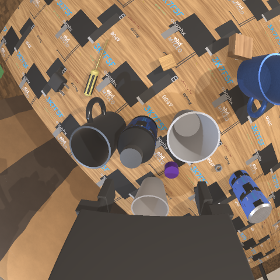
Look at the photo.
**Along the viewing direction, how far away is the bottle at (138, 141), in cm? Number only.**
23.4

**How much distance separates the camera from pixel (258, 172), in cm? Number only.**
33.9

**The mug at (92, 141) and the cup at (193, 136): distance, in cm? Number only.**
20.2

**For this image, determine the depth of the nut at (218, 169). Measure in cm. Number only.**
34.7

**What's the depth of pixel (17, 34) in this frame, in cm? Number only.**
29.8

**How far away does the mug at (92, 141) sit from the point where this was shot, in cm? Number only.**
32.8

**What distance separates the cup at (193, 136) from the camera, in cm? Number only.**
32.1

